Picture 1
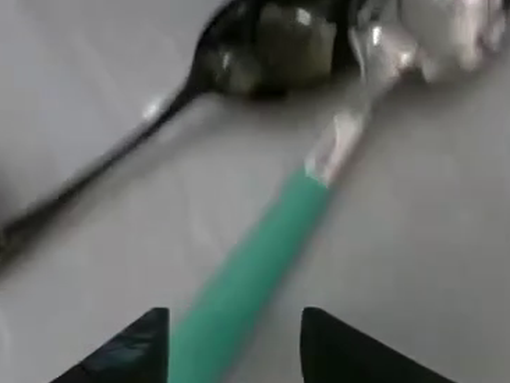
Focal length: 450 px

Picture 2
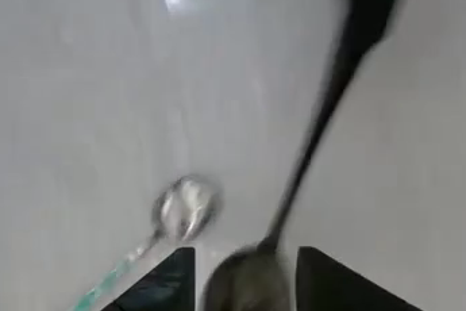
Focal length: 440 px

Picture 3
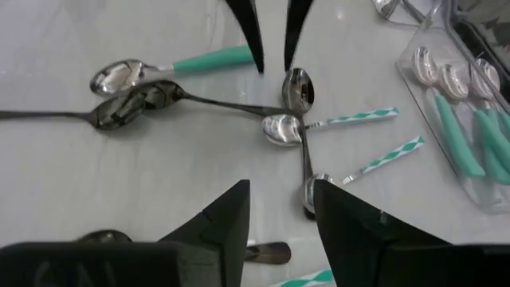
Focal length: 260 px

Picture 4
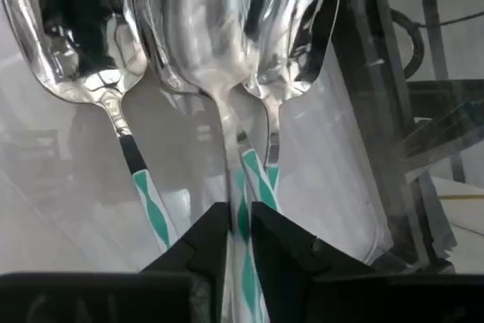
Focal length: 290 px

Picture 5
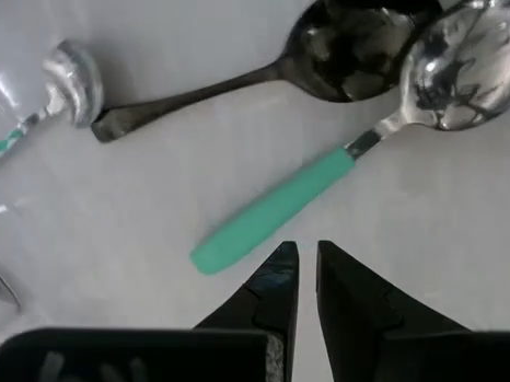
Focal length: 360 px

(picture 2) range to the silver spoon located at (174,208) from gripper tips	19.6 centimetres
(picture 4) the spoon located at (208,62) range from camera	10.5 centimetres
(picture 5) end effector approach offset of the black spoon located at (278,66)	4.6 centimetres
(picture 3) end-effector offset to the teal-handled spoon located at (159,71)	11.9 centimetres left, 3.2 centimetres up and 19.8 centimetres forward
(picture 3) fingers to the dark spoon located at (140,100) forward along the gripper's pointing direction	14.7 centimetres
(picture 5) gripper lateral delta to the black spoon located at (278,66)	0.7 centimetres left
